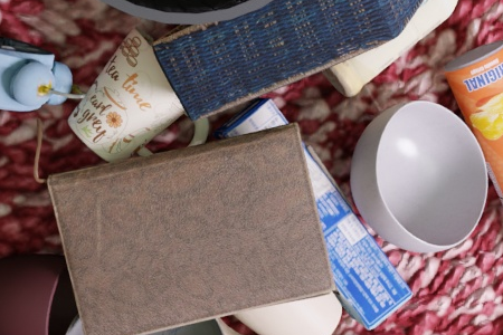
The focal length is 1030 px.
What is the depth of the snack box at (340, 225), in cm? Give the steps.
Endpoints: (241, 111), (392, 314)
Actual size ≈ 22.7 cm
Size in the image = sqrt((392 - 241)^2 + (314 - 111)^2) = 253 px
Depth = focal length * actual size / size in the image = 1030 * 22.7 / 253 = 92.4 cm
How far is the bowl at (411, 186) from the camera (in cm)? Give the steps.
Endpoints: (419, 100), (419, 252)
Actual size ≈ 13.6 cm
Size in the image = 252 - 100 = 152 px
Depth = focal length * actual size / size in the image = 1030 * 13.6 / 152 = 92.2 cm
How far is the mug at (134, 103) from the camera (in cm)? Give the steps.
Endpoints: (75, 135), (160, 64)
Actual size ≈ 9.5 cm
Size in the image = sqrt((160 - 75)^2 + (135 - 64)^2) = 111 px
Depth = focal length * actual size / size in the image = 1030 * 9.5 / 111 = 88.2 cm
